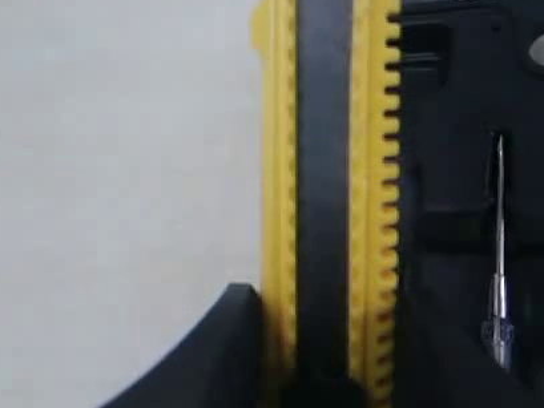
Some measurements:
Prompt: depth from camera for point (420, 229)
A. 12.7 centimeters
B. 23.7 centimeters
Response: B

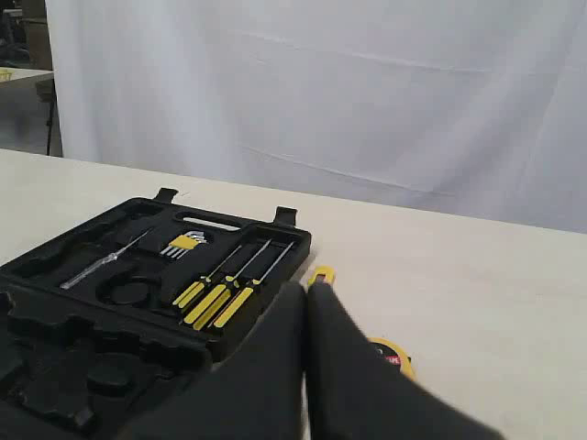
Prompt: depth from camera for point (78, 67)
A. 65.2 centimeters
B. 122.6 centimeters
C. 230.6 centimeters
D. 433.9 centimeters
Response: B

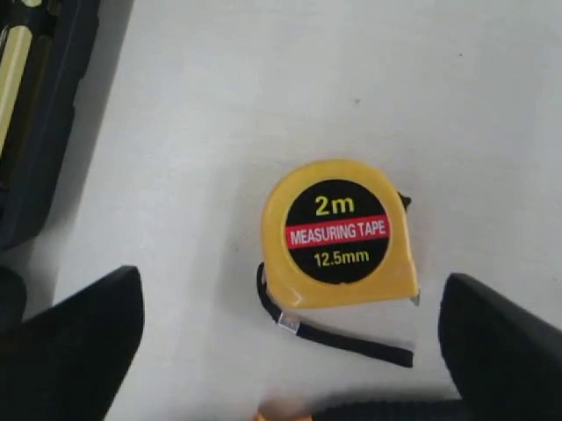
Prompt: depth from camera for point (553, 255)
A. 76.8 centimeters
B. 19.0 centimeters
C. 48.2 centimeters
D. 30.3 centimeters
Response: B

